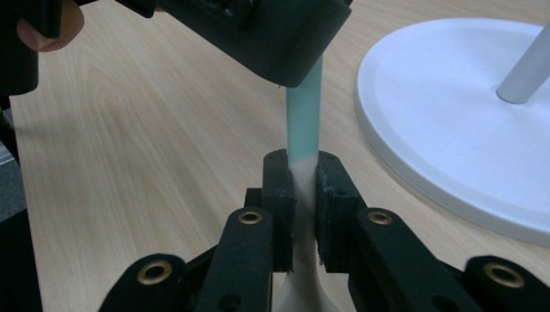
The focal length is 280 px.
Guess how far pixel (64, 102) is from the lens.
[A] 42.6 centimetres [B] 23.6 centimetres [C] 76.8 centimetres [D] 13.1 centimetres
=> B
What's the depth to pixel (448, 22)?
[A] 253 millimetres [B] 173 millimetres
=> A
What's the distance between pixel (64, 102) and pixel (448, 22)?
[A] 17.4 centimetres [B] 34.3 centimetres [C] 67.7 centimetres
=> B
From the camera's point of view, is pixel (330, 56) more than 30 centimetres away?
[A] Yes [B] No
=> B
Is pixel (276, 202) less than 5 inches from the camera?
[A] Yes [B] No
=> A
